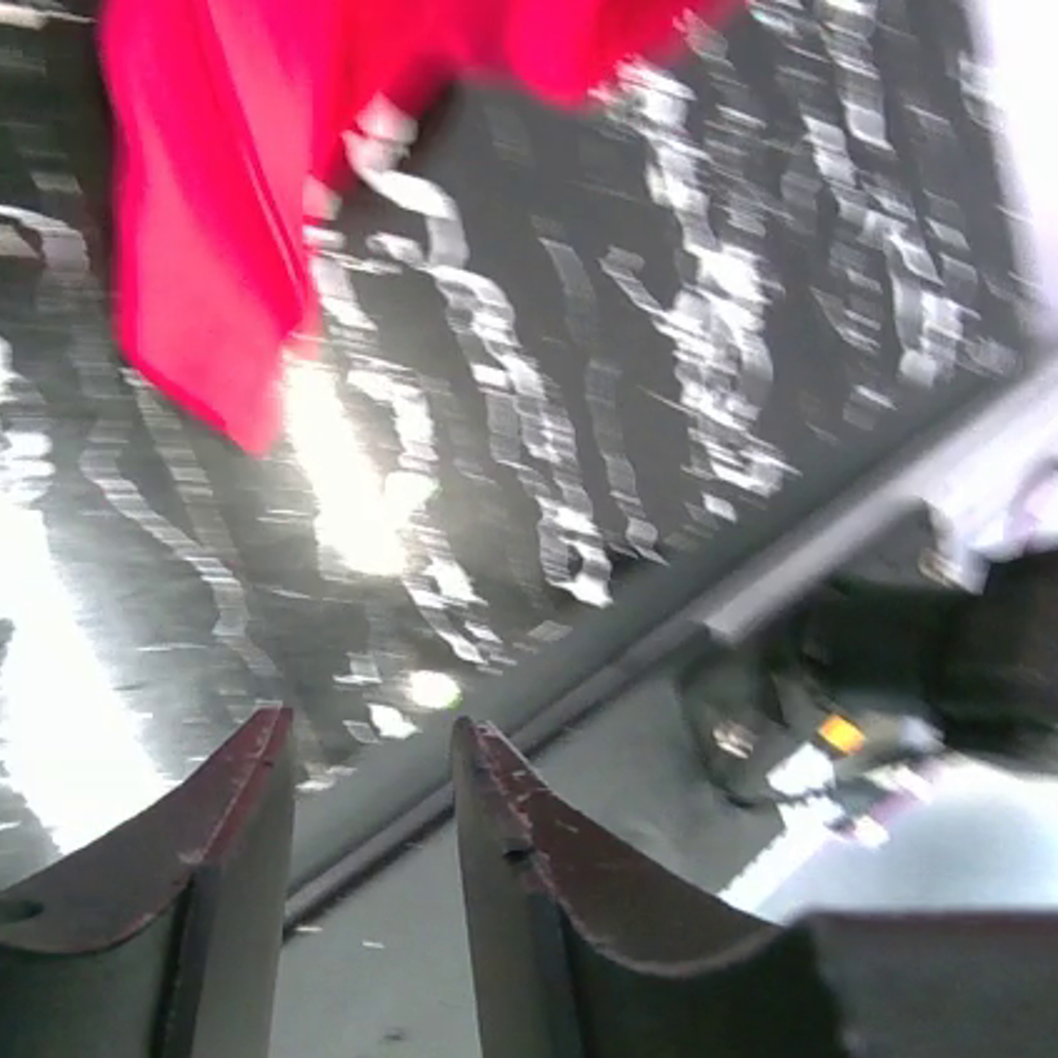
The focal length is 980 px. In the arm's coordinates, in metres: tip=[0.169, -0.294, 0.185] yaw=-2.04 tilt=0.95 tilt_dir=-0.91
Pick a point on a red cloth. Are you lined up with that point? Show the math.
Red cloth: at (236, 93)
Spot straight below the gripper: (86, 648)
Error right in the picture ≈ 0.030 m
Error up in the picture ≈ 0.158 m
Picture right, in the arm's axes = (cos(yaw), sin(yaw)) = (cos(-2.04), sin(-2.04)) = (-0.452, -0.892)
Picture up, in the arm's axes = (-sin(yaw), cos(yaw)) = (0.892, -0.452)
Move = error right * picture right + error up * picture up = 0.030 * (-0.452, -0.892) + 0.158 * (0.892, -0.452) = (0.127, -0.098) m
Goal = tip + move = (0.169, -0.294) + (0.127, -0.098) = (0.296, -0.392) m
Distance to move = sqrt(0.127^2 + (-0.098)^2) = 0.160 m
Lined up (within 0.02 m)? 0.160 >= 0.02, so no
